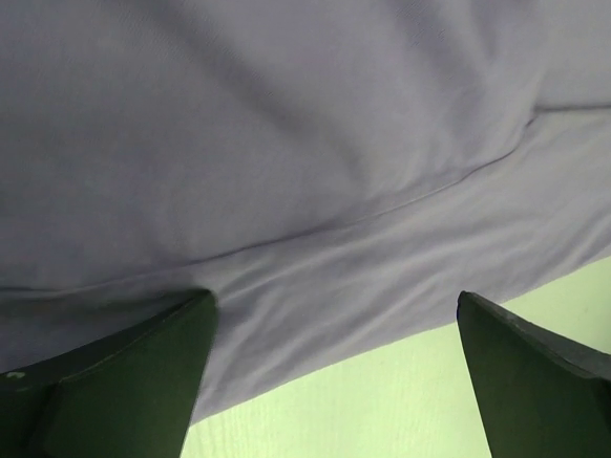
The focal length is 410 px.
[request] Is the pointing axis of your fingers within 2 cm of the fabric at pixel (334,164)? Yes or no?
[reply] No.
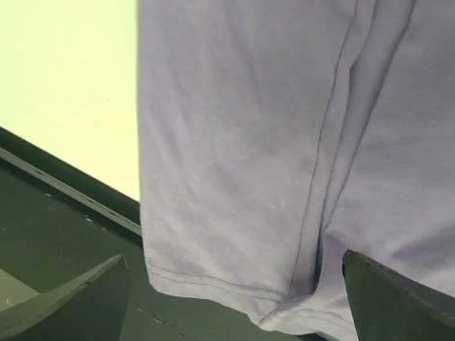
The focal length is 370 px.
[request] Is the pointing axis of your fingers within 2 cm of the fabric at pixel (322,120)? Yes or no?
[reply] No.
